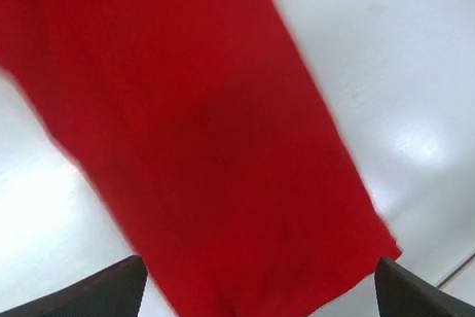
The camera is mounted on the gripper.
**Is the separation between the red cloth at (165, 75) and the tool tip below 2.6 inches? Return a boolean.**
False

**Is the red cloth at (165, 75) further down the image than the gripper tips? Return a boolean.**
False

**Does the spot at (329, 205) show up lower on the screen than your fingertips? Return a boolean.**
False

